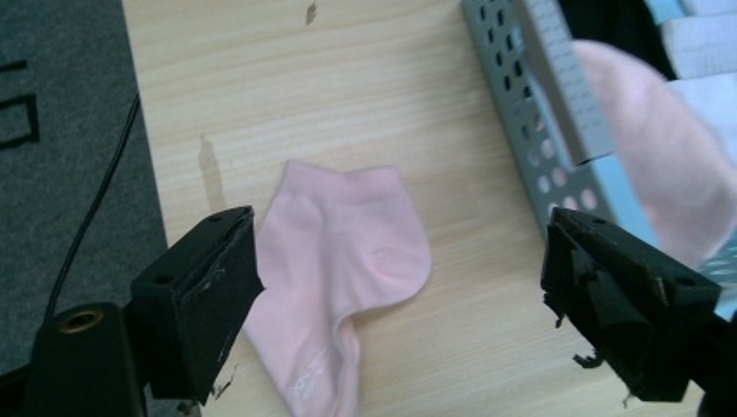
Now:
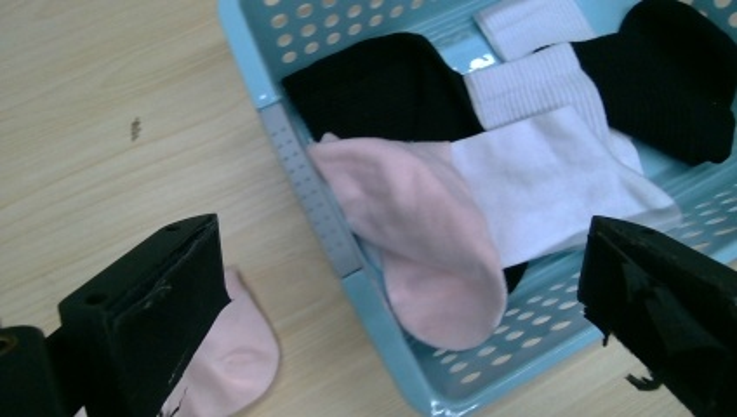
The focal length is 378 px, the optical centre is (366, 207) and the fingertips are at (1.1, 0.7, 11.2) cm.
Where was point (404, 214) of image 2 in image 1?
[626, 126]
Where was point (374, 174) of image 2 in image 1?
[600, 80]
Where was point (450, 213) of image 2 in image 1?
[690, 128]
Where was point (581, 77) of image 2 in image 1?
out of view
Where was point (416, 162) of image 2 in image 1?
[653, 75]
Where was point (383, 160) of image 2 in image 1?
[616, 66]
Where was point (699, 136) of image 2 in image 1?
out of view
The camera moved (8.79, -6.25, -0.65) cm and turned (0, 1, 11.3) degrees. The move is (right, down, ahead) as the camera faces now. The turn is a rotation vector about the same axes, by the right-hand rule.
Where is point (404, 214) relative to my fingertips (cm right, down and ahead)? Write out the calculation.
Same point in image 1: (626, 126)
Lens distortion: small
Without the rotation = (626, 126) rotated by (0, -1, -11.3) degrees = (596, 79)
Disparity in x = 596 - 404 = 192 px
Pixels from centre = 596 - 366 = 230 px
Depth = (focal length * move right - pixels from centre * move ahead) / disparity = (378 * 8.79 - 230 * (-0.65)) / 192 = (3322.62 - (-149.5)) / 192 = 3472.12 / 192 = 18.1 cm
Right of the camera = (x - centre x) * depth / focal length = (404 - 366) * 18.1 / 378 = 1.8 cm
Down from the camera = (y - centre y) * depth / focal length = (214 - 207) * 18.1 / 378 = 0.3 cm
From the fingertips = (right, down, depth) - fingertips = (1.8, 0.3, 18.1) - (1.1, 0.7, 11.2) = (0.7, -0.4, 6.9) cm
Is that point where the fingertips would close? no
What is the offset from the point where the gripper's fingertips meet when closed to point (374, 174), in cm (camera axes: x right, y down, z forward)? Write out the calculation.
Same point in image 1: (600, 80)
Lens distortion: small
Without the rotation = (600, 80) rotated by (0, -1, -11.3) degrees = (562, 39)
Disparity in x = 562 - 374 = 188 px
Pixels from centre = 562 - 366 = 196 px
Depth = (focal length * move right - pixels from centre * move ahead) / disparity = (378 * 8.79 - 196 * (-0.65)) / 188 = (3322.62 - (-127.4)) / 188 = 3450.02 / 188 = 18.4 cm
Right of the camera = (x - centre x) * depth / focal length = (374 - 366) * 18.4 / 378 = 0.4 cm
Down from the camera = (y - centre y) * depth / focal length = (174 - 207) * 18.4 / 378 = -1.6 cm
From the fingertips = (right, down, depth) - fingertips = (0.4, -1.6, 18.4) - (1.1, 0.7, 11.2) = (-0.7, -2.3, 7.2) cm
Is that point where the fingertips would close? no
